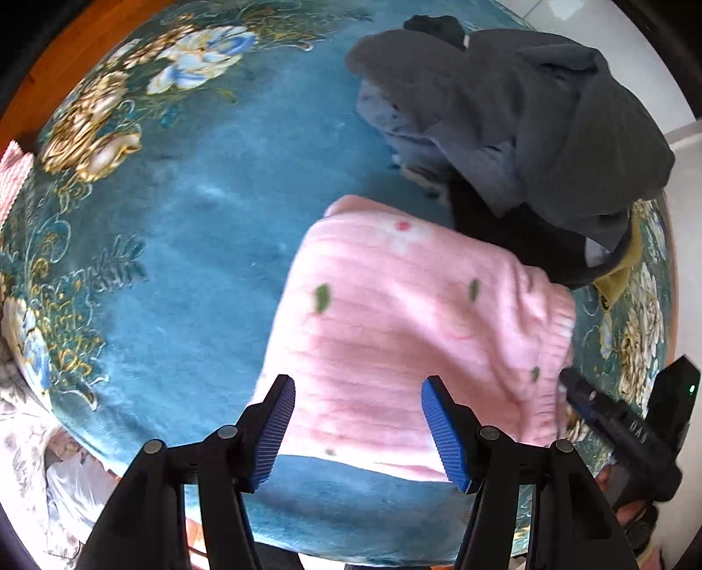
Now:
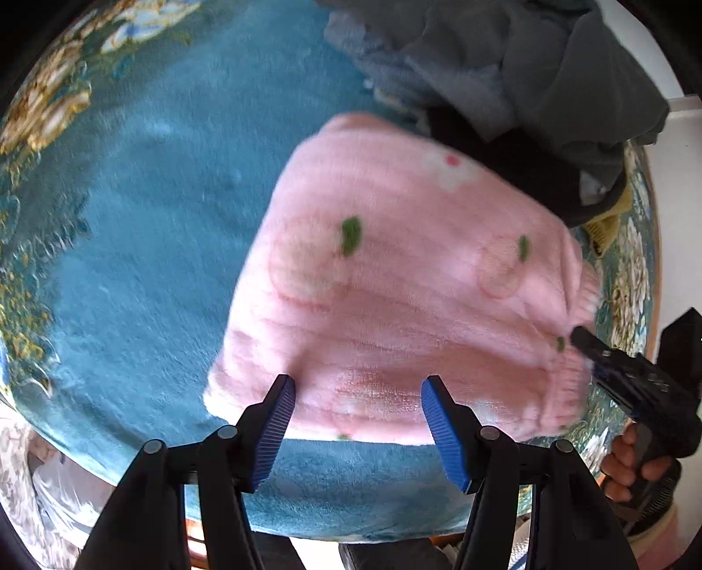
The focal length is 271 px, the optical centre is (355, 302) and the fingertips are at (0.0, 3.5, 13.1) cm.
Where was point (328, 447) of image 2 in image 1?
[346, 476]
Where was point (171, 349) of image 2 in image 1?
[220, 388]
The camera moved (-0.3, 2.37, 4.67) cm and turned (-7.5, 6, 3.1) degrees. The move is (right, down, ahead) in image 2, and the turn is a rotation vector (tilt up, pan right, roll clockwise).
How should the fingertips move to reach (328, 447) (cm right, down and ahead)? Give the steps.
Match in image 1: (346, 476)
Lens distortion: too large to triangulate
Depth ≈ 22.2 cm
Right of the camera ≈ -2.5 cm
Down from the camera ≈ 13.2 cm
Offset = (right, down, depth) - fingertips = (-2.5, 13.2, 22.2) - (0.0, 3.5, 13.1) = (-2.5, 9.7, 9.1) cm
Would closing now pinch that exact spot? no
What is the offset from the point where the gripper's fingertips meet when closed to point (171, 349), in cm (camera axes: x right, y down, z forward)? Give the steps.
Match in image 1: (220, 388)
Lens distortion: too large to triangulate
Depth ≈ 18.9 cm
Right of the camera ≈ -15.6 cm
Down from the camera ≈ 4.0 cm
Offset = (right, down, depth) - fingertips = (-15.6, 4.0, 18.9) - (0.0, 3.5, 13.1) = (-15.6, 0.5, 5.8) cm
Would closing now pinch that exact spot? no
